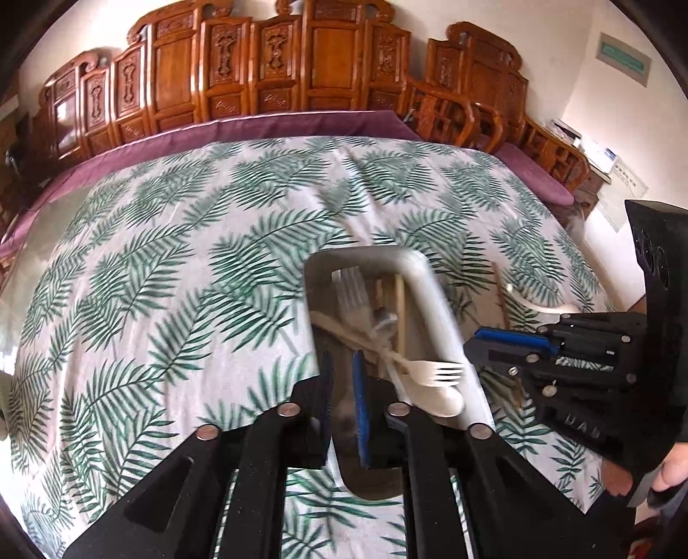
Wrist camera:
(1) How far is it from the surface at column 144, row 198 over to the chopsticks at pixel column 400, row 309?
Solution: 46.1 centimeters
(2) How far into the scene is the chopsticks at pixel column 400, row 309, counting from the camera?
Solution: 26.1 centimeters
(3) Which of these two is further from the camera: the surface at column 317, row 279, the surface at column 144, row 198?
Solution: the surface at column 144, row 198
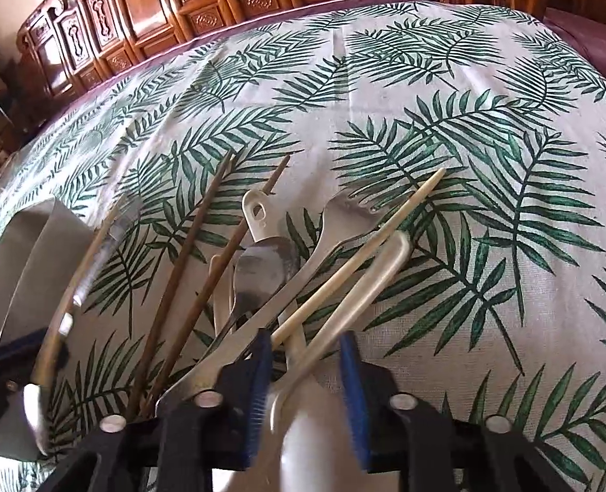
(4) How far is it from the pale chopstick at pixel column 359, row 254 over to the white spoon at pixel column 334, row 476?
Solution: 9.5 centimeters
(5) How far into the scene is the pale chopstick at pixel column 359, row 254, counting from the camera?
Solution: 14.4 centimeters
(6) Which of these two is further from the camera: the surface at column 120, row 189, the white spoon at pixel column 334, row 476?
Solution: the surface at column 120, row 189
